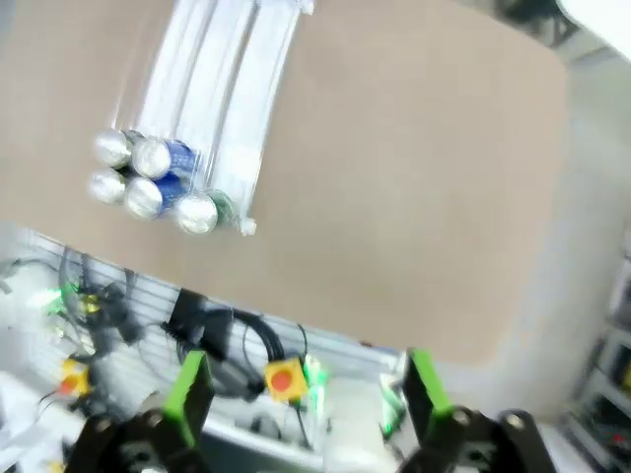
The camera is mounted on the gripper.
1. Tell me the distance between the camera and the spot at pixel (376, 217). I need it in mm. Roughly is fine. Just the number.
544
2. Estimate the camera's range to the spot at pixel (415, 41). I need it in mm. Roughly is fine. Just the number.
490
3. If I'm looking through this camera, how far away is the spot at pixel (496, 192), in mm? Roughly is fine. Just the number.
529
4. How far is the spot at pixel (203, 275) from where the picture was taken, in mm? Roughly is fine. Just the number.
575
